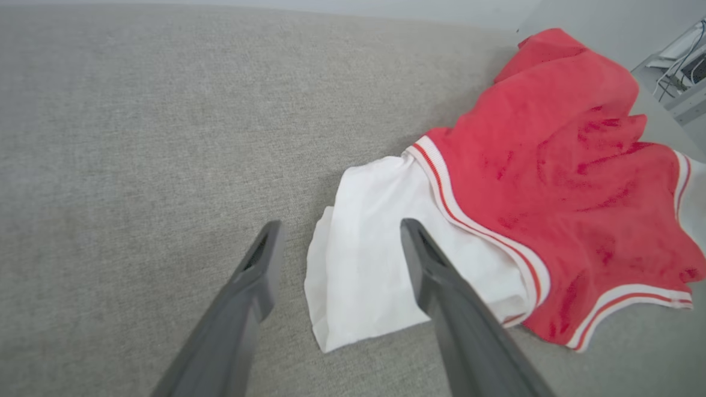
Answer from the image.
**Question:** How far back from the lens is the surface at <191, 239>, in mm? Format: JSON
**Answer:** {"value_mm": 157}

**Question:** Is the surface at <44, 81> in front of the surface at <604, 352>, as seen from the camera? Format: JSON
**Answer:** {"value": true}

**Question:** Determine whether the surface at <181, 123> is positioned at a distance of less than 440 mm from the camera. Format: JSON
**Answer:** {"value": true}

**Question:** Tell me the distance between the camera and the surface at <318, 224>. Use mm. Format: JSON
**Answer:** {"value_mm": 176}

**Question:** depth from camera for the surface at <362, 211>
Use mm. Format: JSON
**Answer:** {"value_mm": 171}

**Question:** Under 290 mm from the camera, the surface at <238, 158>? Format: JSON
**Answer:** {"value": true}

